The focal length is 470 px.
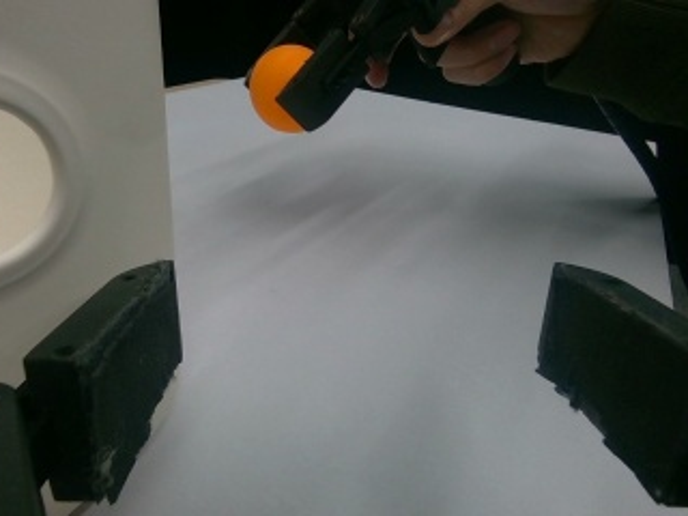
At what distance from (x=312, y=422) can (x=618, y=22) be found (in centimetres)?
25.9

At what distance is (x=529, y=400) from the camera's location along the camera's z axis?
0.608ft

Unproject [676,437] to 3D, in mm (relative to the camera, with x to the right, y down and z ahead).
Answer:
(47, 26, 68)

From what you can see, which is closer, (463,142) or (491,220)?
(491,220)

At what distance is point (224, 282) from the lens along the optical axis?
23.1 cm

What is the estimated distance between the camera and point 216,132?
0.420 meters

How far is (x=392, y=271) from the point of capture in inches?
9.99

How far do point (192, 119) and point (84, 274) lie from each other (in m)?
0.390

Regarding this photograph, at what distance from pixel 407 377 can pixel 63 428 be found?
14.6 cm

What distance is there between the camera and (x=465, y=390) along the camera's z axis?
187mm

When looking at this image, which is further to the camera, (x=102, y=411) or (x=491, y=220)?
(x=491, y=220)

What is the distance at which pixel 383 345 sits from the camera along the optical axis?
20.4 cm

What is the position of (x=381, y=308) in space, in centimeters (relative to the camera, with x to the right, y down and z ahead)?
(1.8, 2.4, 22.6)

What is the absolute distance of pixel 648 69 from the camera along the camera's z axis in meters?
0.266

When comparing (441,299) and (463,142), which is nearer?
(441,299)

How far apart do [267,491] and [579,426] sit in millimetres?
117

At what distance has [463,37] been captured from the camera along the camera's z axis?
24.4 centimetres

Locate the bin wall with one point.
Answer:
[16,194]
